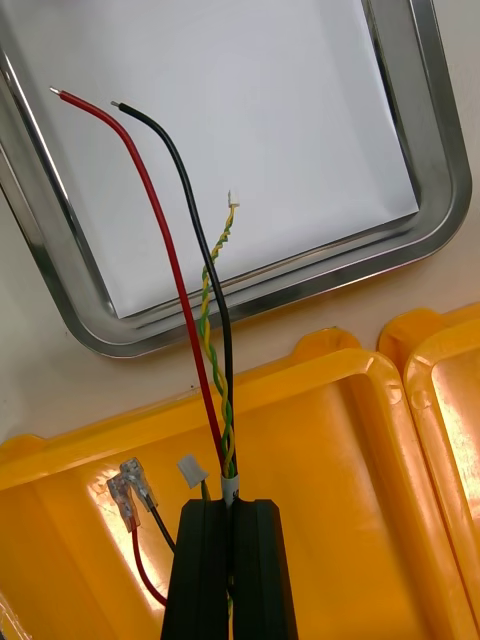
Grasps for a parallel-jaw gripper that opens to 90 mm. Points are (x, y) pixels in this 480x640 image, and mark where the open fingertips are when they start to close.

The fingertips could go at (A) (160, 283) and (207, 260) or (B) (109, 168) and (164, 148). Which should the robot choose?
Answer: B

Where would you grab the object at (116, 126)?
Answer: [[134, 194], [164, 180]]

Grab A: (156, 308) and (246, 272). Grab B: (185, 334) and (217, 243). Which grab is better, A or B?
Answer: A

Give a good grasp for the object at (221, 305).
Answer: [[161, 288], [248, 289]]

